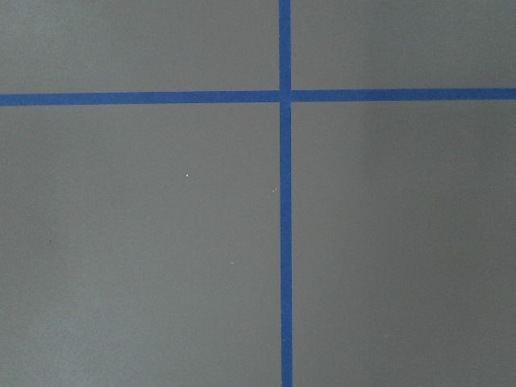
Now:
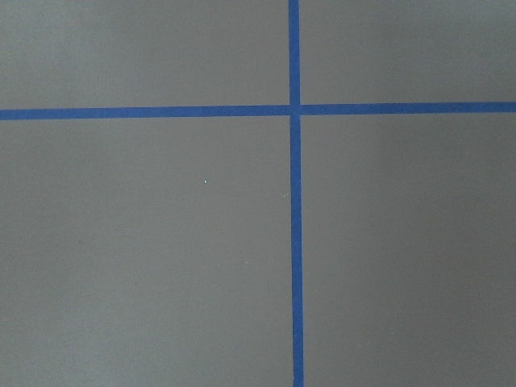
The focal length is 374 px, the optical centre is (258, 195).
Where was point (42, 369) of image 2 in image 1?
[13, 376]
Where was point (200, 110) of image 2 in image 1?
[180, 95]
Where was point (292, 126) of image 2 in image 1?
[282, 114]
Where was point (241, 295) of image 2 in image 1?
[226, 297]
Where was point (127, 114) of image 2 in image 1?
[99, 100]
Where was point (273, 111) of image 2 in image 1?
[261, 98]
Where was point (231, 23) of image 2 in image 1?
out of view
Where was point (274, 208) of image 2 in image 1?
[262, 204]
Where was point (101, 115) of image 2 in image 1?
[70, 101]
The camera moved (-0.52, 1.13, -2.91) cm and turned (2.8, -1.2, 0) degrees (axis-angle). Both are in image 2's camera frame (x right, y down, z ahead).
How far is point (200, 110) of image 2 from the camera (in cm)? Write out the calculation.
Same point in image 1: (180, 95)
Lens distortion: small
Without the rotation = (180, 95) rotated by (-2.8, 1.2, 0) degrees = (189, 115)
Disparity in x = 189 − 200 = -11 px
Pixels from centre = 189 − 258 = -69 px
Depth = (focal length × move right − pixels from centre × move ahead) ÷ disparity = (374 × (-0.52) − (-69) × (-2.91)) ÷ (-11) = (-194.48 − 200.79) ÷ (-11) = -395.27 ÷ (-11) = 35.9 cm
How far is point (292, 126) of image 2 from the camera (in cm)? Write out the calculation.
Same point in image 1: (282, 114)
Lens distortion: small
Without the rotation = (282, 114) rotated by (-2.8, 1.2, 0) degrees = (290, 133)
Disparity in y = 133 − 126 = 7 px, too small to triangulate
Estimated depth ≈ 35.5 cm
